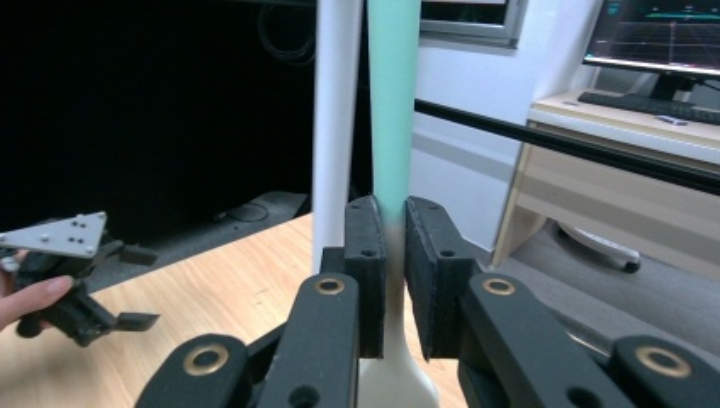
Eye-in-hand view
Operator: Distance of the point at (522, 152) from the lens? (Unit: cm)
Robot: 139.4 centimetres
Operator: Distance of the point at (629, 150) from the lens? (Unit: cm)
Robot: 113.3 centimetres
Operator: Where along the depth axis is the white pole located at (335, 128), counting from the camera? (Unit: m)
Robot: 0.179 metres
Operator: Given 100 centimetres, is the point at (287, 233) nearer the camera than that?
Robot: yep
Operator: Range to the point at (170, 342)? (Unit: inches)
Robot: 18.3 inches
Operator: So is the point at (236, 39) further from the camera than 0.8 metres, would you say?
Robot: yep
